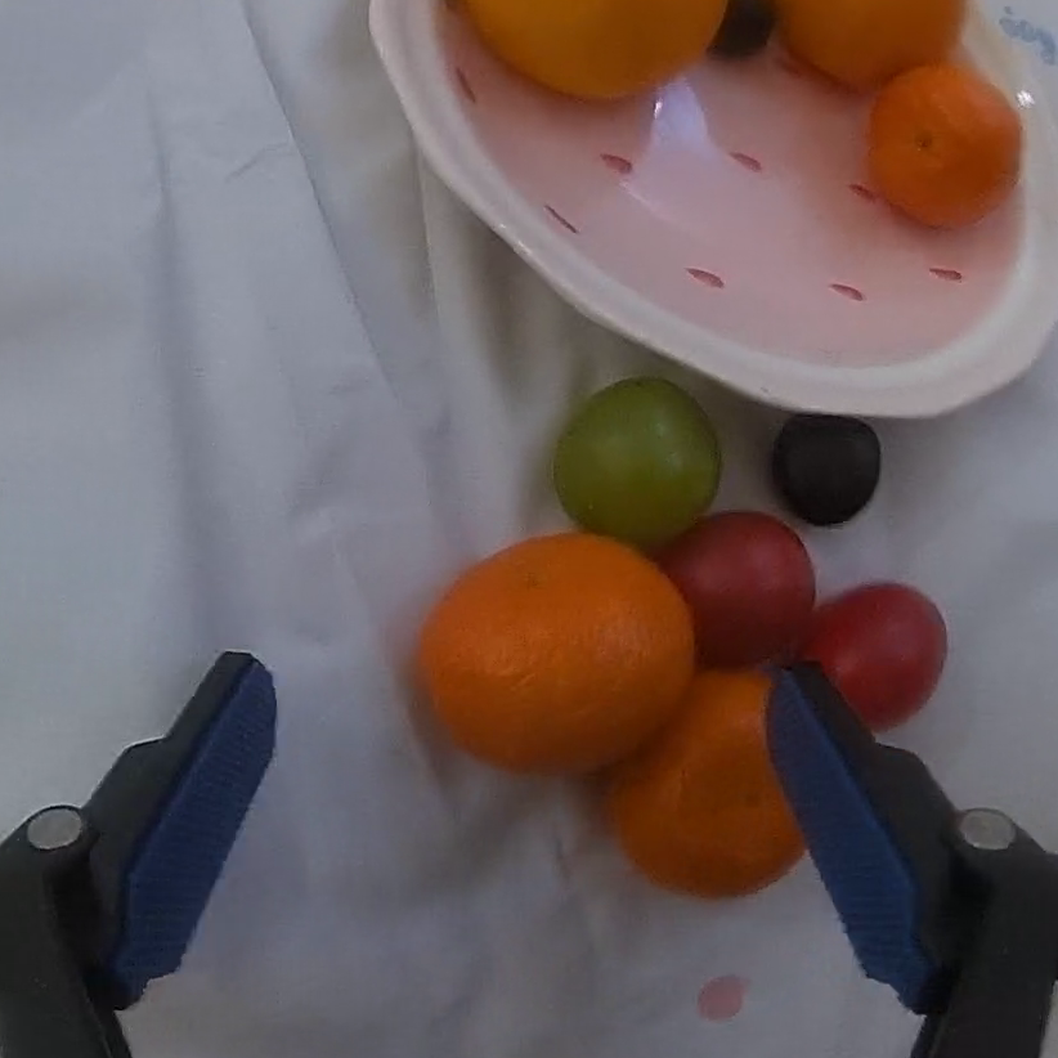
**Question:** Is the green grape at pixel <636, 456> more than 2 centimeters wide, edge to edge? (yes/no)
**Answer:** yes

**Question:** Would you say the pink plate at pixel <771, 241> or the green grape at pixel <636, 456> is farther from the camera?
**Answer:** Given the pink plate at pixel <771, 241> and the green grape at pixel <636, 456>, the farther one from the lens is the pink plate.

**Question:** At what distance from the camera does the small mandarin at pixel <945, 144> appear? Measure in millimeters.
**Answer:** From the lens, the small mandarin at pixel <945, 144> is about 163 millimeters away.

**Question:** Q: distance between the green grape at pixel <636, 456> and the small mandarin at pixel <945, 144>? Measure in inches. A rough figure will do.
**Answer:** The green grape at pixel <636, 456> and the small mandarin at pixel <945, 144> sit about 5 inches from each other.

